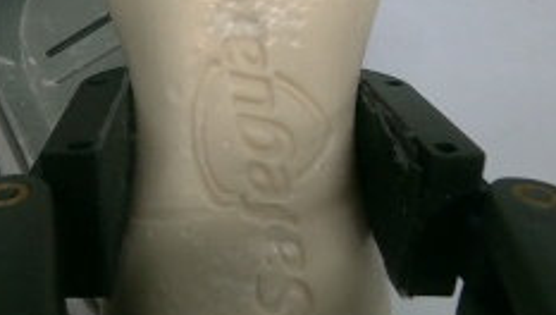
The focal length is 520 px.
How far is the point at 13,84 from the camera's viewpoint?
0.446ft

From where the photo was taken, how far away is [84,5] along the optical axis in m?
0.140

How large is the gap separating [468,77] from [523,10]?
0.033 metres

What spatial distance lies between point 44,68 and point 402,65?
0.388 feet

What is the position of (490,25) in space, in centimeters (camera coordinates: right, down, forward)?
(7.4, -4.7, 19.1)

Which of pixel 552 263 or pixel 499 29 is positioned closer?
pixel 552 263

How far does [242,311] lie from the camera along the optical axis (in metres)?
0.076

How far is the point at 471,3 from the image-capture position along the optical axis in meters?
0.190

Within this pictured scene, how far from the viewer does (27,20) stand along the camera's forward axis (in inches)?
5.54

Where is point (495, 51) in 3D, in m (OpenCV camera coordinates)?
(0.075, -0.038, 0.191)

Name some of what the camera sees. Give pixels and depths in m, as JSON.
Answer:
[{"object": "grey oval soap dish", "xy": [22, 39], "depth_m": 0.141}]

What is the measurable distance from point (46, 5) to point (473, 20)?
14.4 centimetres

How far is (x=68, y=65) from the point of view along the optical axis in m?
0.142

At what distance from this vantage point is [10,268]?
56mm

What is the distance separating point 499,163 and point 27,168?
0.153m

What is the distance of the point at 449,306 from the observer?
0.184 metres
